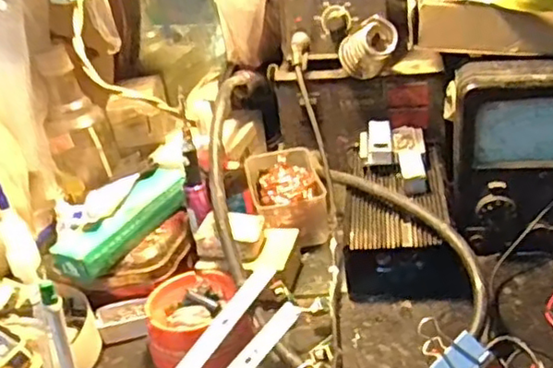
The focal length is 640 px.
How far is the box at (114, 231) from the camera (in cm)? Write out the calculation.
Endpoints: (54, 268), (184, 179)
Actual span ≈ 14.3 cm
Span in the image = √((184 - 54)² + (268 - 179)²) = 158 px
Distance = focal length · actual span / span in the image = 640 · 14.3 / 158 = 57.9 cm
